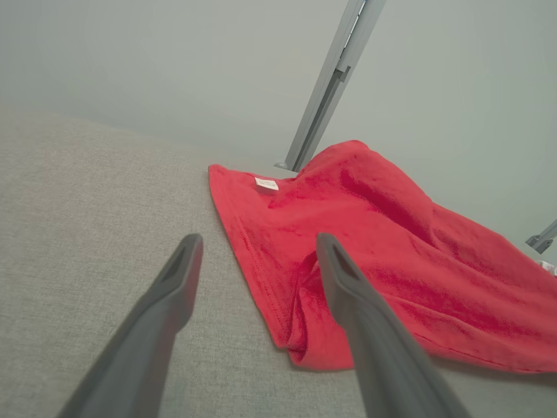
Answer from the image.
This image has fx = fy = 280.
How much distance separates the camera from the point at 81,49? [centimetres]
55.1 cm
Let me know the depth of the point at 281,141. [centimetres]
73.2 cm
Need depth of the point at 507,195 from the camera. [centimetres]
92.0 cm
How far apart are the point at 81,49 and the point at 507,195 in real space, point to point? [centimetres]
121.1 cm
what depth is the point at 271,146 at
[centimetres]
73.6 cm
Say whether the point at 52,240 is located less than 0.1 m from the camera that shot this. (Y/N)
N
